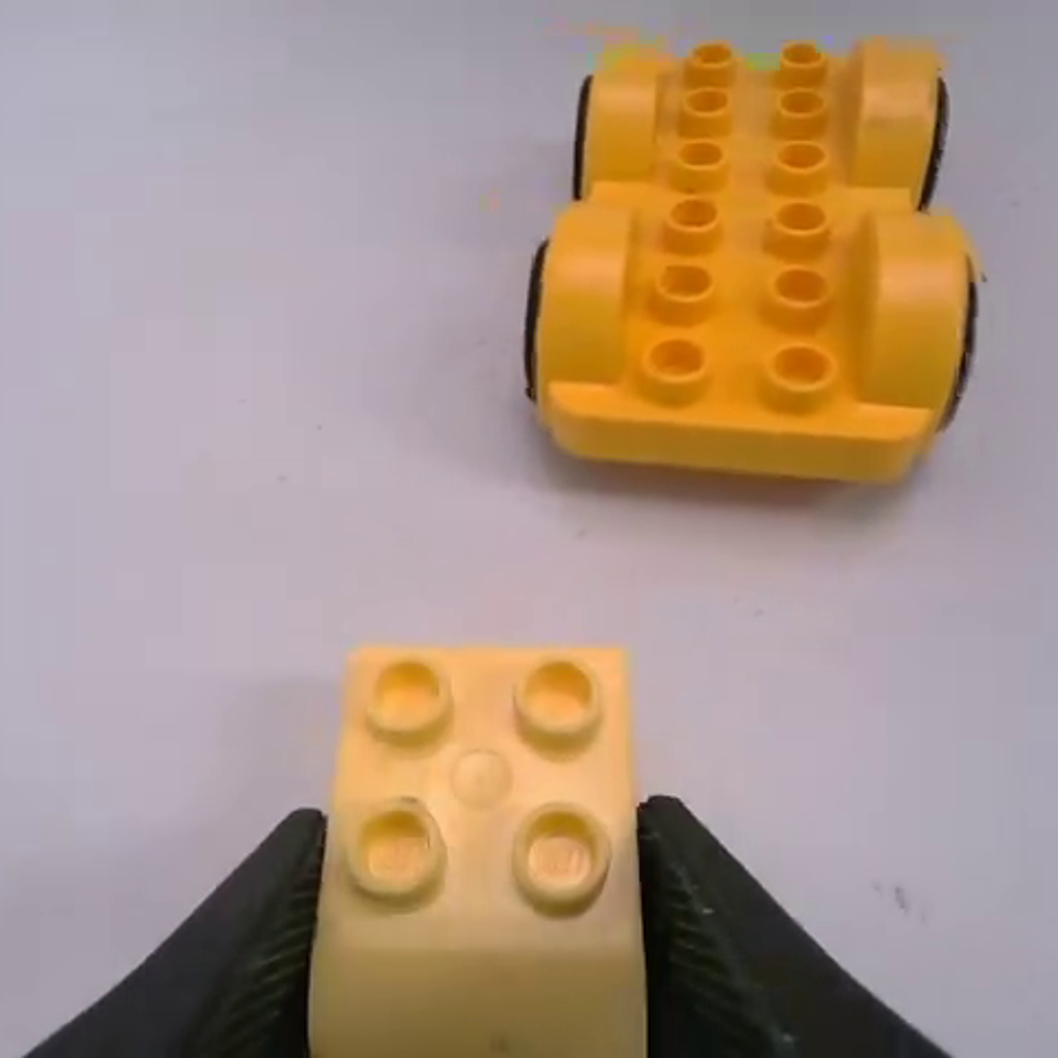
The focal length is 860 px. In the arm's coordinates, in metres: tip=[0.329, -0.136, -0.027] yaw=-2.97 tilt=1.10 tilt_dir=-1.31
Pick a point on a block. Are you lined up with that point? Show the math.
Block: pixel (483, 772)
Where the gripper would land if lowered straight down: (486, 849)
Offset right in the image ≈ 0.001 m
Offset up in the image ≈ 0.005 m
Image right, in the arm's axes = (cos(yaw), sin(yaw)) = (cos(-2.97), sin(-2.97)) = (-0.985, -0.171)
Image up, in the arm's axes = (-sin(yaw), cos(yaw)) = (0.171, -0.985)
Move = offset right * image right + offset up * image up = 0.001 * (-0.985, -0.171) + 0.005 * (0.171, -0.985) = (0.000, -0.005) m
Target = tip + move = (0.329, -0.136) + (0.000, -0.005) = (0.329, -0.141) m
Distance to move = sqrt(0.000^2 + (-0.005)^2) = 0.005 m
Lined up (within 0.02 m)? 0.005 < 0.02, so yes
